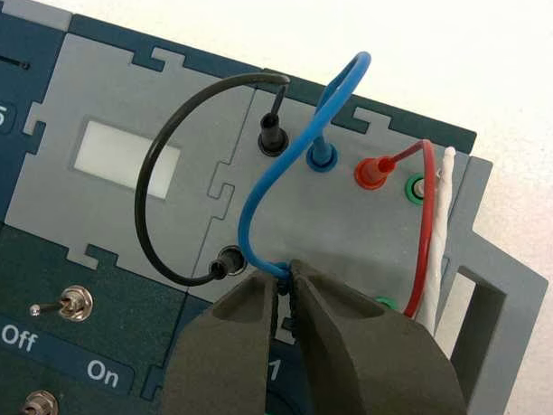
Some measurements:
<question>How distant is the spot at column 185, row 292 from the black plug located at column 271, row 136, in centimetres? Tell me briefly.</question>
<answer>Around 8.2 centimetres.</answer>
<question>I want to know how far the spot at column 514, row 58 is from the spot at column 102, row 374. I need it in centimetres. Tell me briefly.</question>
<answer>About 30.4 centimetres, straight-line.</answer>
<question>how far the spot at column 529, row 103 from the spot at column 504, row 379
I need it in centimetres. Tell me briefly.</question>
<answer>Approximately 17.7 centimetres.</answer>
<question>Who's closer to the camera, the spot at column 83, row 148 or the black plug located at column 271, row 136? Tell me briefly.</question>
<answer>That's the black plug located at column 271, row 136.</answer>
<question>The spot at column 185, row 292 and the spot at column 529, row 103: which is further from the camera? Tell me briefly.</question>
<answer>It's the spot at column 529, row 103.</answer>
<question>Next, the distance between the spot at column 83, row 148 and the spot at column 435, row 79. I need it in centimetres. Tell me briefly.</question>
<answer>Straight line: 21.8 centimetres.</answer>
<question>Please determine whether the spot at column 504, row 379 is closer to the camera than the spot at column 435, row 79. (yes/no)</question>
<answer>yes</answer>
